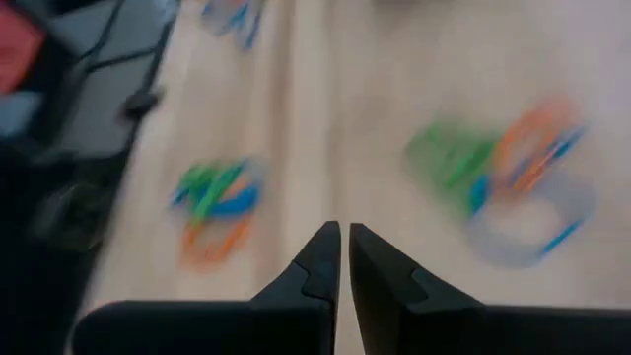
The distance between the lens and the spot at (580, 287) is 18.3 centimeters.
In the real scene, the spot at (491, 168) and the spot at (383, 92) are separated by 11.2 centimeters, point to point.
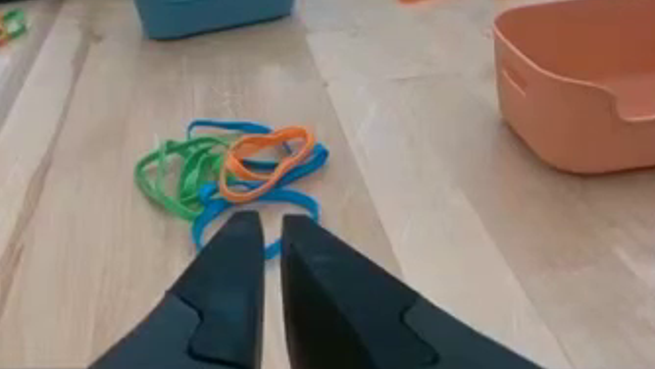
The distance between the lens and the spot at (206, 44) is 52.0 centimeters.
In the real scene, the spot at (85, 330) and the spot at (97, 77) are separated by 26.7 centimeters, point to point.
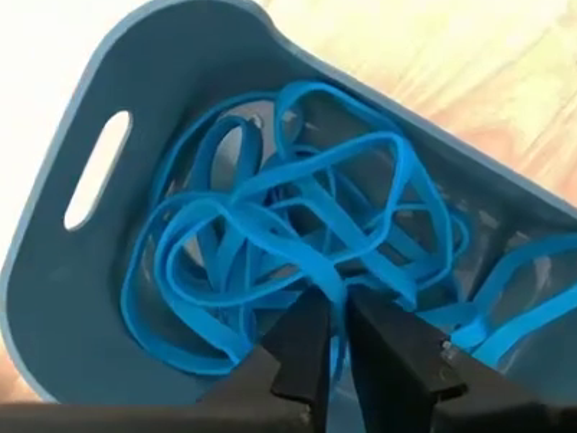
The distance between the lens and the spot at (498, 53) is 14.7 centimeters.
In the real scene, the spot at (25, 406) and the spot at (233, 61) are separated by 10.5 centimeters, point to point.
